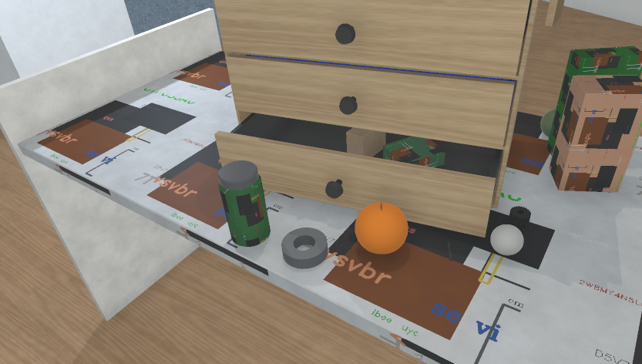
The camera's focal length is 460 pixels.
- real distance the ball at x=506, y=240 to the point at x=64, y=300 (centimetres): 137
- the point at x=112, y=210 z distance from camera (centimetres): 127
- sensor-to-gear at x=519, y=217 distance (centimetres): 67
- the ball at x=506, y=240 camera range (centimetres): 62
- the box at x=598, y=132 distance to camera (centimetres): 68
- which nearer the point at x=72, y=75 vs the point at x=368, y=245: point at x=368, y=245
- farther from viewpoint the point at x=499, y=170 vs the point at x=64, y=300: point at x=64, y=300
- camera-to-point at x=277, y=119 distance (centimetres): 94
